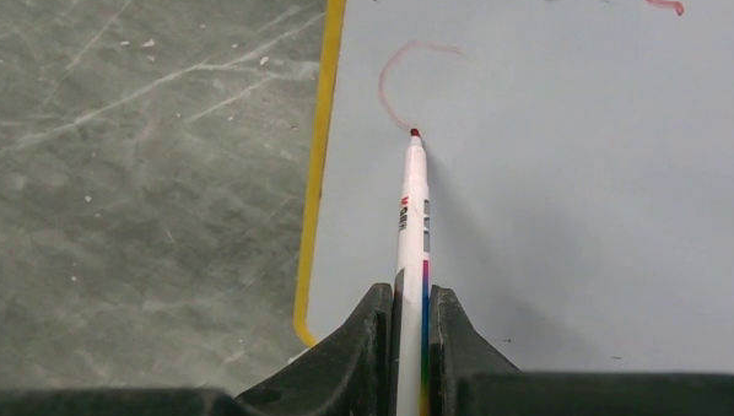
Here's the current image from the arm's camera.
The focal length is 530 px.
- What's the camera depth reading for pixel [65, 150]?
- 32.2 centimeters.
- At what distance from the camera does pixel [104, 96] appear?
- 33.4 centimeters.
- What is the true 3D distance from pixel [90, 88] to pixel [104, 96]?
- 0.9 centimeters.
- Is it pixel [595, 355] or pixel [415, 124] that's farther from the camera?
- Pixel [595, 355].
